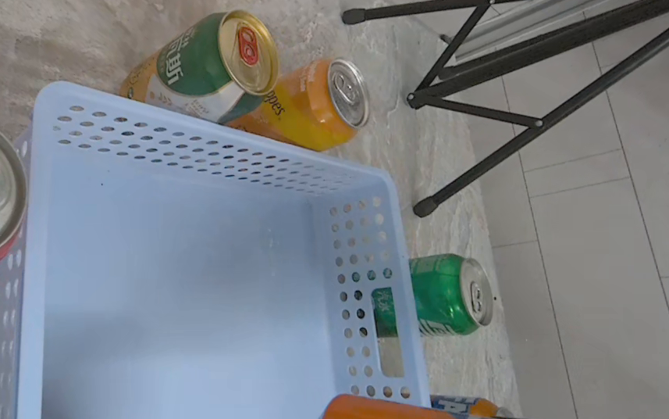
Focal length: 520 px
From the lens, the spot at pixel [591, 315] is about 851 millimetres away.
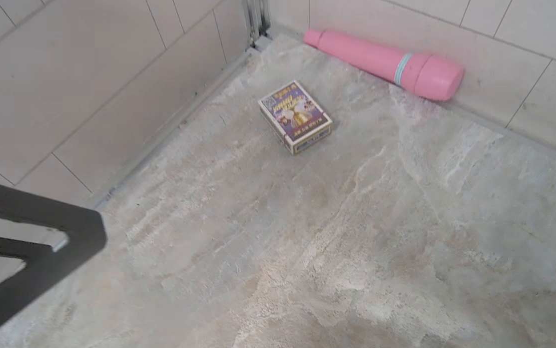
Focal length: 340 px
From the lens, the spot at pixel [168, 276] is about 376 millimetres away.
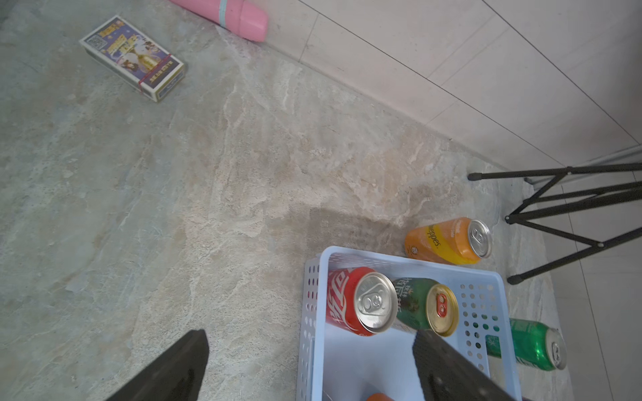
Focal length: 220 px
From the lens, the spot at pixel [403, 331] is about 358 millimetres away.
